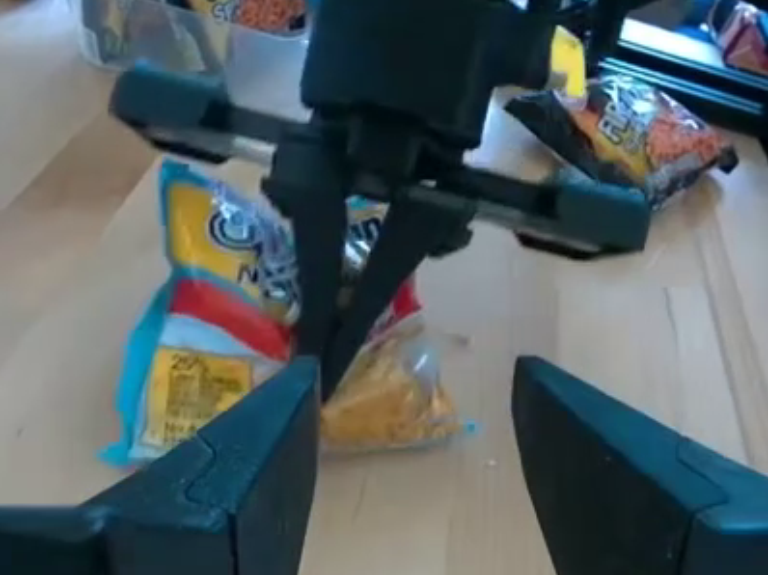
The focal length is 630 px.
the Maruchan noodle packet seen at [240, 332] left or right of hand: left
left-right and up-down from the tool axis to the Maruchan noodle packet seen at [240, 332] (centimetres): left: 5.4, down: 4.5
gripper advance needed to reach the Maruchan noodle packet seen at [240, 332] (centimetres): 11.3
